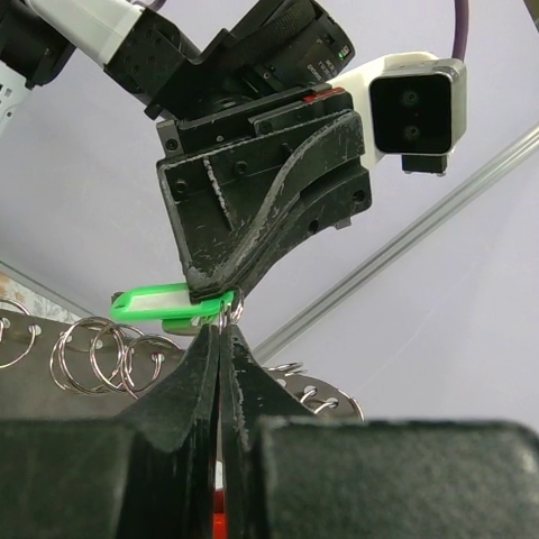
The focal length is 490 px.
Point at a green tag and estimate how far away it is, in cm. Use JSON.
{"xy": [160, 302], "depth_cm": 18.1}
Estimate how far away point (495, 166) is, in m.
0.986
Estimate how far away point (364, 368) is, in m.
0.980
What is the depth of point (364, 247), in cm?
106.6
